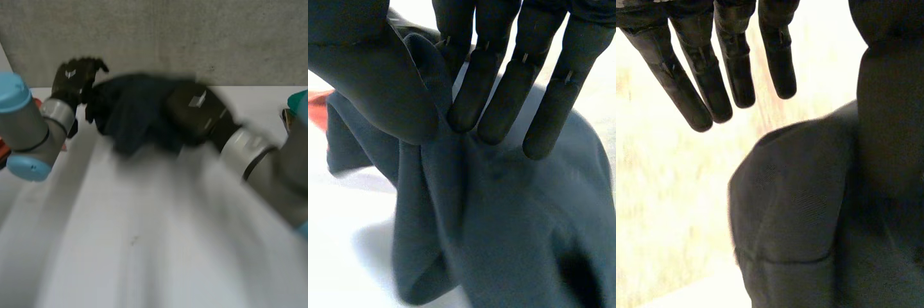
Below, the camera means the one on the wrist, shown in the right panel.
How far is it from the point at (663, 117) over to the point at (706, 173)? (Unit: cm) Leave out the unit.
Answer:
13.5
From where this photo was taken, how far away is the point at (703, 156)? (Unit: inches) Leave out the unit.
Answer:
19.3
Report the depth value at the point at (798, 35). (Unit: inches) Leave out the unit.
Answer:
21.6
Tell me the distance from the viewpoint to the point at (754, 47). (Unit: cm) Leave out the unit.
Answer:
52.9
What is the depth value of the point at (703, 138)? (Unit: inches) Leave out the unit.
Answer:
19.4
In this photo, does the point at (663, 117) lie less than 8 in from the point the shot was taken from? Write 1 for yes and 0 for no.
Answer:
0
